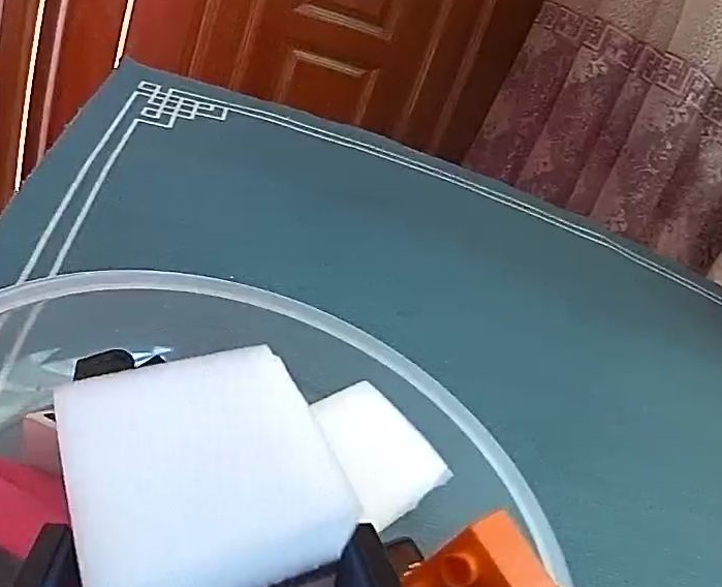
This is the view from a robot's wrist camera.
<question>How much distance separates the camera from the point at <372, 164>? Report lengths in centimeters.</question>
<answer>49 centimetres</answer>
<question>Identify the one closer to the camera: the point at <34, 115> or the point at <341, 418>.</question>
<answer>The point at <341, 418></answer>
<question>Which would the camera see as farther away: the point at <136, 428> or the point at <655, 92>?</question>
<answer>The point at <655, 92></answer>
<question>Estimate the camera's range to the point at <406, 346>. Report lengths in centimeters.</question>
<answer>31 centimetres</answer>
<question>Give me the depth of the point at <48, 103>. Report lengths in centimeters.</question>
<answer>106 centimetres</answer>
